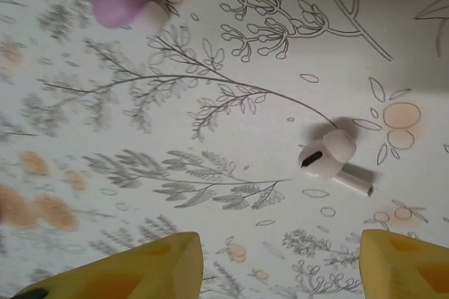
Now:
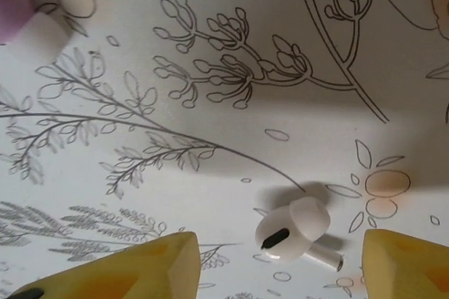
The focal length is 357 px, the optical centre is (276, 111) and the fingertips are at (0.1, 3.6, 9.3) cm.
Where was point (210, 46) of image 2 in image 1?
[257, 12]
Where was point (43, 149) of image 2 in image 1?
[151, 104]
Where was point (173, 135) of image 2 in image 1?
[236, 85]
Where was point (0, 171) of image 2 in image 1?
[124, 124]
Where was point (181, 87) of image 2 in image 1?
[240, 46]
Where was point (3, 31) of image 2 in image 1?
[129, 13]
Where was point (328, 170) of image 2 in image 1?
[351, 105]
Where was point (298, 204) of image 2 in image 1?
[329, 134]
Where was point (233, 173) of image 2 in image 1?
[280, 114]
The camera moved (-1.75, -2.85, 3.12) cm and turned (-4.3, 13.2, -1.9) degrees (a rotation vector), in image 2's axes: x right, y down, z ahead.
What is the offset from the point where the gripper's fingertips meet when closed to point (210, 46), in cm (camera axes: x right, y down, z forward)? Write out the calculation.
Match in image 1: (257, 12)
Lens distortion: small
With the camera's turn undone = (257, 12) rotated by (4.3, -13.2, 1.9) degrees = (174, -24)
Shift in y = -24 - 46 = -70 px
Pixels from centre = -24 - 111 = -135 px
Depth = (focal length · move down - pixels from centre · move ahead) / shift = (357 · (-2.85) - (-135) · 3.12) / (-70) = (-1017.45 - (-421.2)) / (-70) = -596.25 / (-70) = 8.5 cm
Right of the camera = (x - centre x) · depth / focal length = (210 - 276) · 8.5 / 357 = -1.6 cm
Down from the camera = (y - centre y) · depth / focal length = (46 - 111) · 8.5 / 357 = -1.5 cm
Offset = (right, down, depth) - fingertips = (-1.6, -1.5, 8.5) - (0.1, 3.6, 9.3) = (-1.7, -5.1, -0.8) cm
Between the fingers? no
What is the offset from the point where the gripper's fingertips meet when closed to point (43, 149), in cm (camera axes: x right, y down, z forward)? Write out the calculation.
Match in image 1: (151, 104)
Lens distortion: small
With the camera's turn undone = (151, 104) rotated by (4.3, -13.2, 1.9) degrees = (48, 68)
Shift in y = 68 - 149 = -81 px
Pixels from centre = 68 - 111 = -43 px
Depth = (focal length · move down - pixels from centre · move ahead) / shift = (357 · (-2.85) - (-43) · 3.12) / (-81) = (-1017.45 - (-134.16)) / (-81) = -883.29 / (-81) = 10.9 cm
Right of the camera = (x - centre x) · depth / focal length = (43 - 276) · 10.9 / 357 = -7.1 cm
Down from the camera = (y - centre y) · depth / focal length = (149 - 111) · 10.9 / 357 = 1.2 cm
Offset = (right, down, depth) - fingertips = (-7.1, 1.2, 10.9) - (0.1, 3.6, 9.3) = (-7.2, -2.4, 1.6) cm
Between the fingers? no
